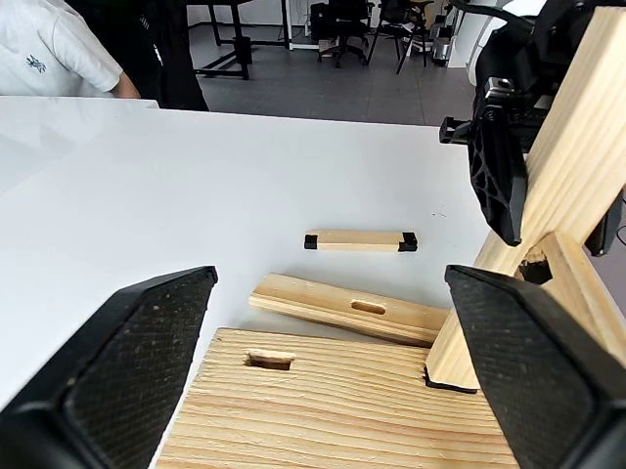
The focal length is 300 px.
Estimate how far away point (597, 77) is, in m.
0.103
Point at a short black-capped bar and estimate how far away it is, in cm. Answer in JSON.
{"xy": [360, 240], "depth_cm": 33.8}
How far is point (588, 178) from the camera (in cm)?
12.1
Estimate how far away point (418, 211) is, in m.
0.394
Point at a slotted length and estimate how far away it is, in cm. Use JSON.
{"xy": [352, 309], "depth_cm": 26.7}
